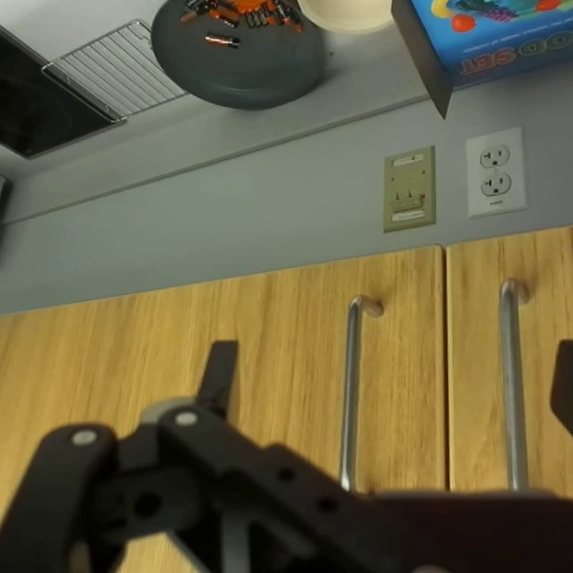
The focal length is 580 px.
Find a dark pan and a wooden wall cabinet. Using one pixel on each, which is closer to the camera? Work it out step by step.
Dark pan: at (236, 64), depth ≈ 90.5 cm
Wooden wall cabinet: at (286, 318), depth ≈ 36.8 cm
Compare the depths: 36.8 < 90.5
Closer to the camera: wooden wall cabinet
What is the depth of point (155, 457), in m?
0.112
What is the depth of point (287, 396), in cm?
34.8
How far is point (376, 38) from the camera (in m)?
0.855
